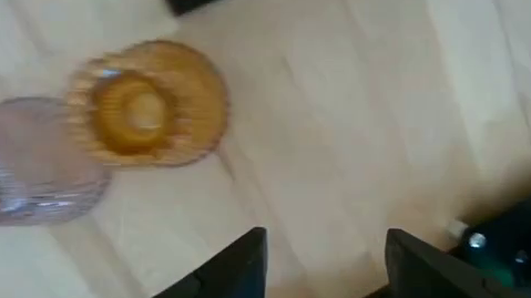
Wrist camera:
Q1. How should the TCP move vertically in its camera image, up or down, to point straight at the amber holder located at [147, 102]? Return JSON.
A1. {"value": "up"}

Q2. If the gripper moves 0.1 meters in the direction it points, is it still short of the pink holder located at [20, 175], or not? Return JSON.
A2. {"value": false}

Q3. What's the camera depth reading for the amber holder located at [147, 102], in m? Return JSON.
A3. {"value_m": 0.116}

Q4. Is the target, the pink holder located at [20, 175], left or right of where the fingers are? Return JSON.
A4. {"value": "left"}

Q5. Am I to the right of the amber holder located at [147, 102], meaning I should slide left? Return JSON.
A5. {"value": true}

